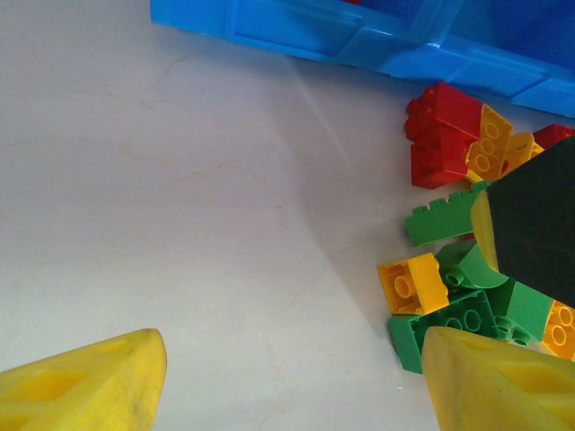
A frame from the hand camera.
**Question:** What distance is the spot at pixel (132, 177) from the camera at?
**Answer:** Close to 18.8 centimetres.

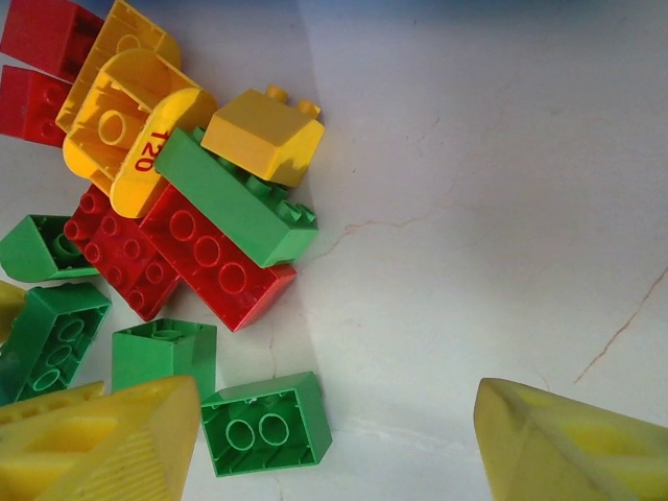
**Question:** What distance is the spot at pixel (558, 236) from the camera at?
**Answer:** Close to 14.9 centimetres.

